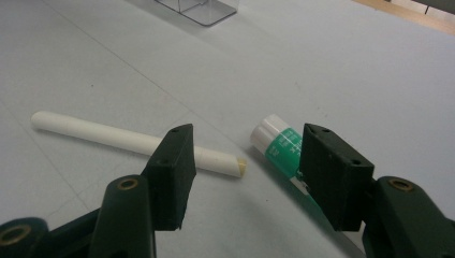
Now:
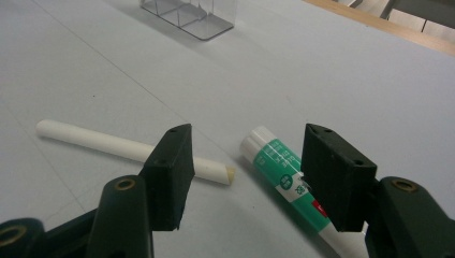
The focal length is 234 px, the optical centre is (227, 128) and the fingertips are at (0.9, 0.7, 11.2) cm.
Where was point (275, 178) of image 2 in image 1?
[290, 170]
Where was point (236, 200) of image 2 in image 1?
[248, 193]
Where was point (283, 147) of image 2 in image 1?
[298, 137]
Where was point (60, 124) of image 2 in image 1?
[57, 115]
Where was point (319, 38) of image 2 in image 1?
[326, 22]
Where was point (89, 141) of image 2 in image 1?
[89, 133]
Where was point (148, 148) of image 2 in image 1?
[152, 140]
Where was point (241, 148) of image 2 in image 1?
[252, 139]
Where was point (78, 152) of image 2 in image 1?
[78, 145]
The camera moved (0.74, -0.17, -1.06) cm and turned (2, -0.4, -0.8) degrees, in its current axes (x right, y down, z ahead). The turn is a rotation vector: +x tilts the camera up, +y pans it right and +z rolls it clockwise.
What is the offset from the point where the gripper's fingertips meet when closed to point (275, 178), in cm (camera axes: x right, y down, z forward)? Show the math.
Same point in image 1: (290, 170)
Lens distortion: small
With the camera's turn undone = (290, 170) rotated by (-2, 0.4, 0.8) degrees = (292, 179)
Shift in x = 292 - 275 = 17 px
Pixels from centre = 292 - 227 = 65 px
Depth = (focal length × move right - pixels from centre × move ahead) / shift = (234 × 0.74 - 65 × (-1.06)) / 17 = (173.16 - (-68.9)) / 17 = 242.06 / 17 = 14.2 cm
Right of the camera = (x - centre x) × depth / focal length = (275 - 227) × 14.2 / 234 = 2.9 cm
Down from the camera = (y - centre y) × depth / focal length = (178 - 128) × 14.2 / 234 = 3.0 cm
From the fingertips = (right, down, depth) - fingertips = (2.9, 3.0, 14.2) - (0.9, 0.7, 11.2) = (2.0, 2.3, 3.0) cm
Would closing now pinch that exact spot? no
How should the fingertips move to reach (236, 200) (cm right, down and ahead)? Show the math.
Same point in image 1: (248, 193)
Lens distortion: small
With the camera's turn undone = (248, 193) rotated by (-2, 0.4, 0.8) degrees = (249, 202)
Shift in x = 249 - 236 = 13 px
Pixels from centre = 249 - 227 = 22 px
Depth = (focal length × move right - pixels from centre × move ahead) / shift = (234 × 0.74 - 22 × (-1.06)) / 13 = (173.16 - (-23.32)) / 13 = 196.48 / 13 = 15.1 cm
Right of the camera = (x - centre x) × depth / focal length = (236 - 227) × 15.1 / 234 = 0.6 cm
Down from the camera = (y - centre y) × depth / focal length = (200 - 128) × 15.1 / 234 = 4.6 cm
From the fingertips = (right, down, depth) - fingertips = (0.6, 4.6, 15.1) - (0.9, 0.7, 11.2) = (-0.3, 3.9, 3.9) cm
Would closing now pinch that exact spot? no
